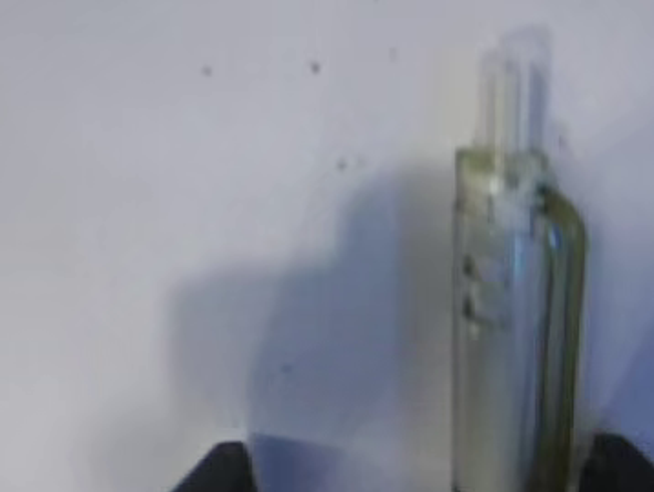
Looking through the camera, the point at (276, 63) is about 11.2 cm away.
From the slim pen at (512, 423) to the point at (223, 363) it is 4.0 cm.
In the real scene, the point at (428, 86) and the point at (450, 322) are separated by 3.0 cm, point to point.
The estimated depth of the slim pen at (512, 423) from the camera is 10.8 cm.
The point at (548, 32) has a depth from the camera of 10.5 cm.
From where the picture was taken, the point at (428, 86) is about 10.9 cm away.
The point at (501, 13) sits 10.5 cm from the camera.
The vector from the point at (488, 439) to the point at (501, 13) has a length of 5.1 cm.
